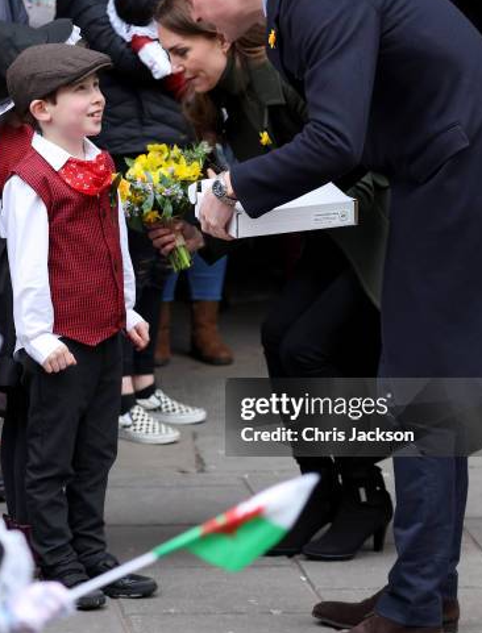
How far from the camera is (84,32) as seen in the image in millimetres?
13062

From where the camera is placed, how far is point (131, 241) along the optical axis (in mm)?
13108

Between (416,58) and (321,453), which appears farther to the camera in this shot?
(321,453)

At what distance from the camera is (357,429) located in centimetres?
1102

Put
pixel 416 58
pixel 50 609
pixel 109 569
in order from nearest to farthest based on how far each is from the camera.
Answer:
pixel 50 609
pixel 416 58
pixel 109 569

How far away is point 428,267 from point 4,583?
3.62 metres

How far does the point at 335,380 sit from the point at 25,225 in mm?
1549

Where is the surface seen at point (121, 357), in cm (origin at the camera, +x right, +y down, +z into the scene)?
(-35, 12, 1033)

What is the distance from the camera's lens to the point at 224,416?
1417 cm

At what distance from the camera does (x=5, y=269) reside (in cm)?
1005

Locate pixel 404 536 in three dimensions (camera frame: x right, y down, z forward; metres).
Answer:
(0.42, 0.56, 9.01)

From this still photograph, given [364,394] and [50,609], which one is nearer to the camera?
[50,609]

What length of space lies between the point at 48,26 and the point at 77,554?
5.31 ft

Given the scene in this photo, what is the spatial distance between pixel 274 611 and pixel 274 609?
2 cm

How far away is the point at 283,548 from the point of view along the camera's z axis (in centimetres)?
1090

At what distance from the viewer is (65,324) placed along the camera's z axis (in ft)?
32.3

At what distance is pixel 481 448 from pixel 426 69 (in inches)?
46.1

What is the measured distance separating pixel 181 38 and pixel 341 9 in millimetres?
2176

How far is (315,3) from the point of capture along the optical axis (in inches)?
334

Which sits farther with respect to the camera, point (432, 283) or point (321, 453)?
point (321, 453)

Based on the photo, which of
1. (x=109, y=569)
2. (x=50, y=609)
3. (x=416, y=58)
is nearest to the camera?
(x=50, y=609)

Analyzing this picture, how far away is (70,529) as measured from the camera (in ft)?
33.6

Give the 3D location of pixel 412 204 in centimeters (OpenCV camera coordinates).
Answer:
(43, -28, 886)
